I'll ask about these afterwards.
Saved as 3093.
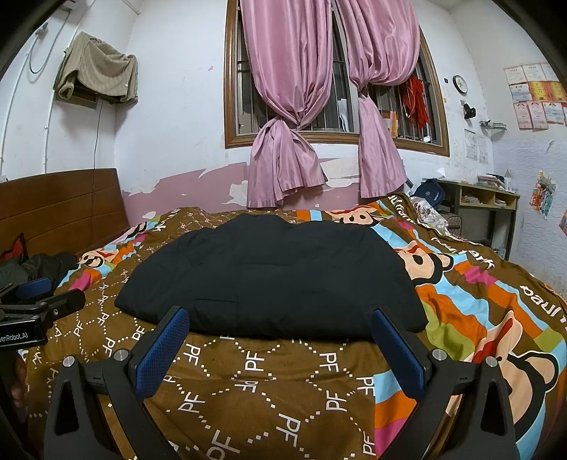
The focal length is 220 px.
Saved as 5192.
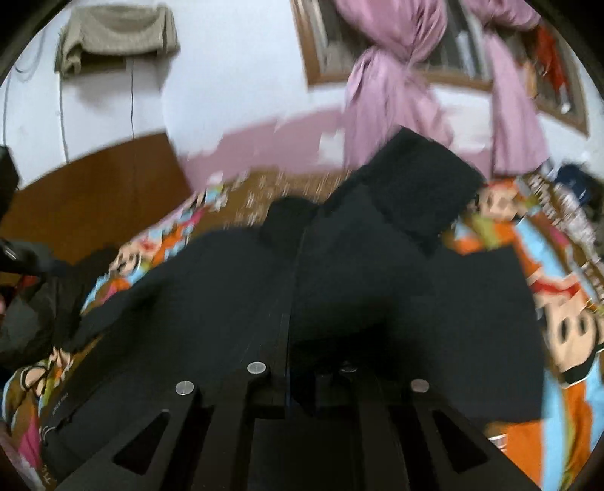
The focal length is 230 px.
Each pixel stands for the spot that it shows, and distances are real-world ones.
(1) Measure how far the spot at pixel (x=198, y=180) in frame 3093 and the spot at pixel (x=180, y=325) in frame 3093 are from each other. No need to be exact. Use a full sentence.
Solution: As the crow flies, the spot at pixel (x=198, y=180) in frame 3093 to the spot at pixel (x=180, y=325) in frame 3093 is 1.4 m.
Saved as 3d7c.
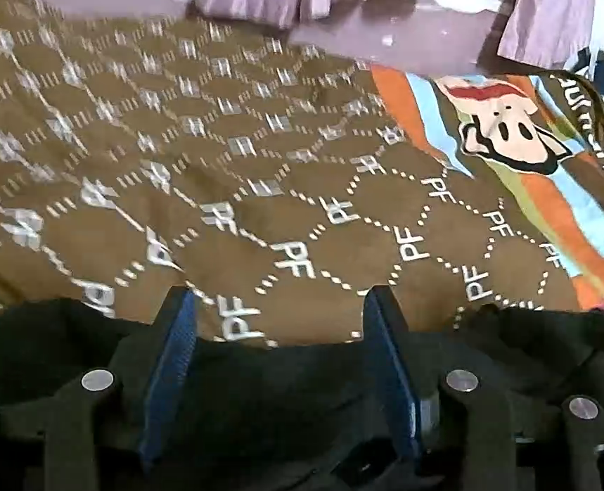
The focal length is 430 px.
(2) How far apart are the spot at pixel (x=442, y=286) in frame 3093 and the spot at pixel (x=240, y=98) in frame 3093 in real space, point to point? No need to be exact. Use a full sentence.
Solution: The vector from the spot at pixel (x=442, y=286) in frame 3093 to the spot at pixel (x=240, y=98) in frame 3093 has a length of 1.6 m.
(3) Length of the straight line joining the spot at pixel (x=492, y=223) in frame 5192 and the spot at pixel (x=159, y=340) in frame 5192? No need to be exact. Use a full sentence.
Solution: As the crow flies, the spot at pixel (x=492, y=223) in frame 5192 to the spot at pixel (x=159, y=340) in frame 5192 is 0.9 m.
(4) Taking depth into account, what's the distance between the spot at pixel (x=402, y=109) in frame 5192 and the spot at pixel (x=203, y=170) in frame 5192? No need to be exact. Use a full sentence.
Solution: Measured in 3D, the distance from the spot at pixel (x=402, y=109) in frame 5192 to the spot at pixel (x=203, y=170) in frame 5192 is 1.1 m.
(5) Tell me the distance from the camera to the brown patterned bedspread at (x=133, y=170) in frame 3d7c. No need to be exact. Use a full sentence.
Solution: The brown patterned bedspread at (x=133, y=170) in frame 3d7c is at a depth of 0.3 m.
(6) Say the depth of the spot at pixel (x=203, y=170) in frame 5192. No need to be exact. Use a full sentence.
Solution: The spot at pixel (x=203, y=170) in frame 5192 appears at a camera distance of 1.2 m.
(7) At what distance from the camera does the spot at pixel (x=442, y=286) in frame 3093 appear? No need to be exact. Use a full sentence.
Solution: The spot at pixel (x=442, y=286) in frame 3093 appears at a camera distance of 0.5 m.
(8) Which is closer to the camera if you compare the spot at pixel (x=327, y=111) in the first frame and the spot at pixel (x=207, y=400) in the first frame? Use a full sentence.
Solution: Weighing the spot at pixel (x=327, y=111) in the first frame against the spot at pixel (x=207, y=400) in the first frame for camera distance, the nearer is the spot at pixel (x=207, y=400) in the first frame.
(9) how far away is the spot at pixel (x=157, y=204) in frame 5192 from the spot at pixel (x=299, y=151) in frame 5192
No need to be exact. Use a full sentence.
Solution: The spot at pixel (x=299, y=151) in frame 5192 and the spot at pixel (x=157, y=204) in frame 5192 sit about 0.8 m from each other.
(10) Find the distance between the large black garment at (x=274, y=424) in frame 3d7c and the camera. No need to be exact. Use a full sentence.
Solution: Looking through the camera, the large black garment at (x=274, y=424) in frame 3d7c is about 0.2 m away.
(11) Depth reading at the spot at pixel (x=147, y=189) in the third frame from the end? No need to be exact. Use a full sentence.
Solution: The distance from the camera to the spot at pixel (x=147, y=189) in the third frame from the end is 1.3 m.
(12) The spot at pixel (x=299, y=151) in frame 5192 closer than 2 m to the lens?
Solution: yes
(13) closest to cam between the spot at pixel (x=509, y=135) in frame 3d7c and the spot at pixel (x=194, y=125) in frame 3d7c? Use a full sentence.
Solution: Comparing the spot at pixel (x=509, y=135) in frame 3d7c with the spot at pixel (x=194, y=125) in frame 3d7c, the nearer to the camera is the spot at pixel (x=194, y=125) in frame 3d7c.
